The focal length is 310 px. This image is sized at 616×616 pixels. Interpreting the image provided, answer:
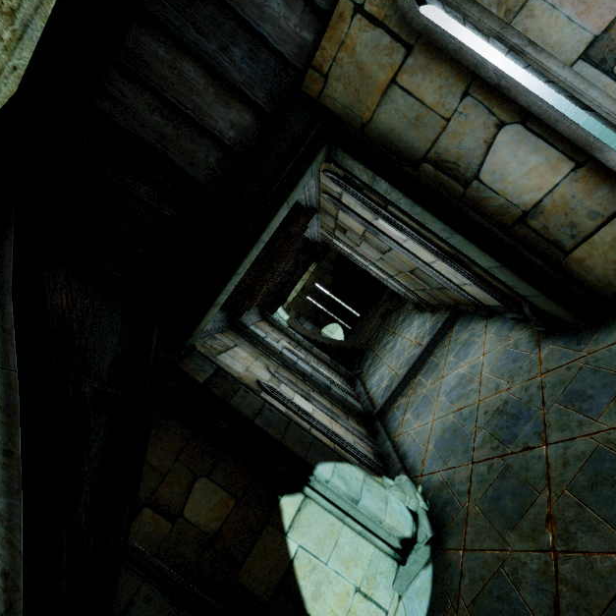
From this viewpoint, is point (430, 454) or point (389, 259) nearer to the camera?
point (430, 454)

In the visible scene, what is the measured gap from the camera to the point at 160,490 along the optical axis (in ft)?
10.6

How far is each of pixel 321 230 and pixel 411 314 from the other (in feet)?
13.1

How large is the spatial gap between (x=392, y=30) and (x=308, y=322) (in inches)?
652

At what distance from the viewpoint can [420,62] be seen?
2992 mm

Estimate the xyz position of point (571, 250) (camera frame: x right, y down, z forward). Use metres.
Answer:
(2.71, -0.60, 3.23)

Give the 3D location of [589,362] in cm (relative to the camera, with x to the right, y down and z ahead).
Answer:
(291, 56, 324)

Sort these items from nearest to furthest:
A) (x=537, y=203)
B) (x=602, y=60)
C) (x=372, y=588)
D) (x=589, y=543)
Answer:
(x=589, y=543)
(x=602, y=60)
(x=537, y=203)
(x=372, y=588)

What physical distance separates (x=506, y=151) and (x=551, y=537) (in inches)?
135

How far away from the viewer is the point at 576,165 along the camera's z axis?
2.93 m

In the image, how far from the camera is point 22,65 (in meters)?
1.05

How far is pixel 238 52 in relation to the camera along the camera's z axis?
2.28 m

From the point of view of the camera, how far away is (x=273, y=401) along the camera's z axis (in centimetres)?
462

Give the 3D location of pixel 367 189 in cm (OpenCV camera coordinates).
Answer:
(78, -155, 411)

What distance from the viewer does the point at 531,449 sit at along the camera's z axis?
3185 millimetres

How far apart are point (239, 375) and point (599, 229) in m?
4.55

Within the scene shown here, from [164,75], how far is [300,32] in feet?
5.21

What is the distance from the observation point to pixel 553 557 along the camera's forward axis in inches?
94.9

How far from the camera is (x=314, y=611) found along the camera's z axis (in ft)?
10.4

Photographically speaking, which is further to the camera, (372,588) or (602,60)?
(372,588)

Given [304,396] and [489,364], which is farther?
[304,396]

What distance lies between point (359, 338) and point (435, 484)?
11533mm

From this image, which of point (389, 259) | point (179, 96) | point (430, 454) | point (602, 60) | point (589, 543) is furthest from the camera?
point (389, 259)
